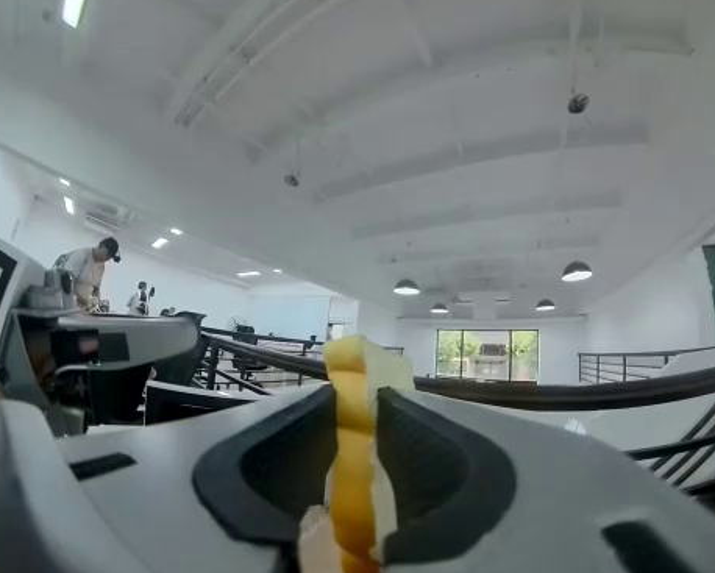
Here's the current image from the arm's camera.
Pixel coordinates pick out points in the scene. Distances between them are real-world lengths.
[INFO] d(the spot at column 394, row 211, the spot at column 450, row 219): 112 cm
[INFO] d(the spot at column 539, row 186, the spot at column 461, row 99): 214 cm
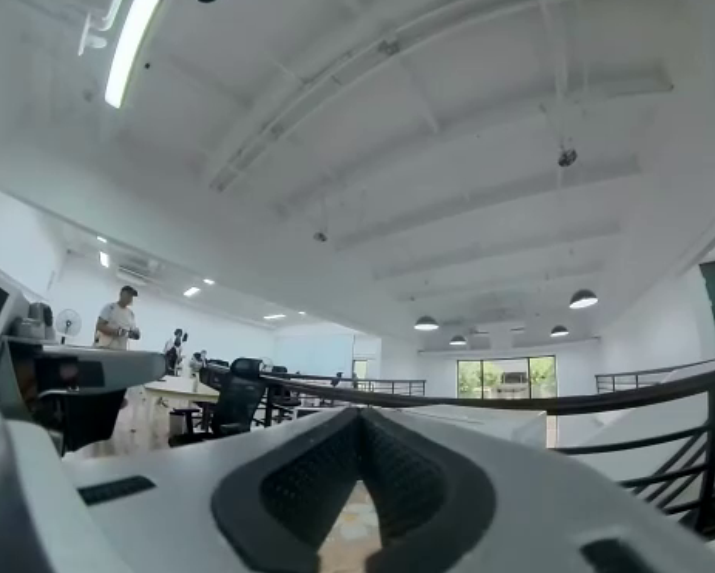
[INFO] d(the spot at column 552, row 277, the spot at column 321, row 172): 543 cm
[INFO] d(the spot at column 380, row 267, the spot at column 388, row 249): 83 cm
